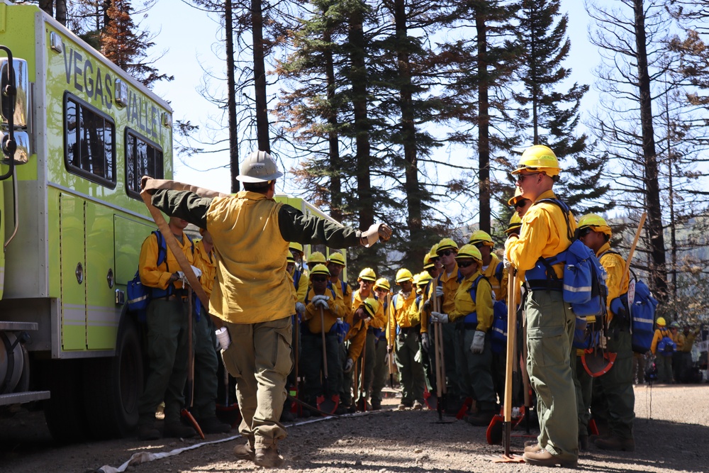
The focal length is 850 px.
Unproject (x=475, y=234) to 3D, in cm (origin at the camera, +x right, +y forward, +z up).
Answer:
(160, 1125, 3)

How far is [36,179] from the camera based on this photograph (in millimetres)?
7051

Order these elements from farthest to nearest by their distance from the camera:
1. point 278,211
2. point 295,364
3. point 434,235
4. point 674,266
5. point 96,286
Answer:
point 674,266
point 434,235
point 295,364
point 96,286
point 278,211

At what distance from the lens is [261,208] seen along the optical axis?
20.6 feet

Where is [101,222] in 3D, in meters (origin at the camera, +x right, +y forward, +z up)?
(-2.47, 8.27, 0.14)

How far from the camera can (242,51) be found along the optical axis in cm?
2330

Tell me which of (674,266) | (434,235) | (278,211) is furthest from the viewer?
(674,266)

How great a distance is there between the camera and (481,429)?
926 centimetres

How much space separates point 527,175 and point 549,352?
1410 mm

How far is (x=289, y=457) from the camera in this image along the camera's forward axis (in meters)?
6.73

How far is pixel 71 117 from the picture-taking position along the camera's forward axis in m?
7.75

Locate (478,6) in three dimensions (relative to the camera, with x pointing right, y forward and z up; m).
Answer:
(3.70, 25.36, 6.87)

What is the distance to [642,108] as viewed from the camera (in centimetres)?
3038

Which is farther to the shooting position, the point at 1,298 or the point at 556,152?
the point at 556,152

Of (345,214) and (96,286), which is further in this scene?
(345,214)

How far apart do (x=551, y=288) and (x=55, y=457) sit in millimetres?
4594

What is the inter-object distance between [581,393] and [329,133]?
1770 centimetres

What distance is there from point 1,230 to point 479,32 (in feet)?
71.1

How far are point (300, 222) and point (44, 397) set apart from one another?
269cm

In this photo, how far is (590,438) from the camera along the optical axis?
8688 mm

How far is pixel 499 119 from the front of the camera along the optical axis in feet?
89.5

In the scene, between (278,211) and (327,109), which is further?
(327,109)

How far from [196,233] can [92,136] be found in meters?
5.12
